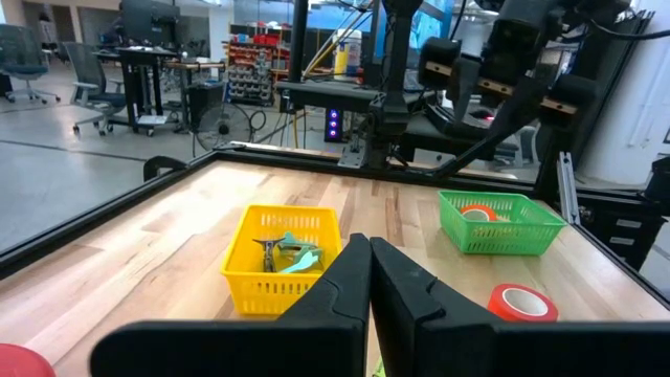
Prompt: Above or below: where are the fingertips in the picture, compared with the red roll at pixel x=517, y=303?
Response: above

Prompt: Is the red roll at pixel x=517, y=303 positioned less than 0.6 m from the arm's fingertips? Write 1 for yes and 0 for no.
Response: 1

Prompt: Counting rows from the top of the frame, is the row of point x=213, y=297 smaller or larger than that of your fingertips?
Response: larger

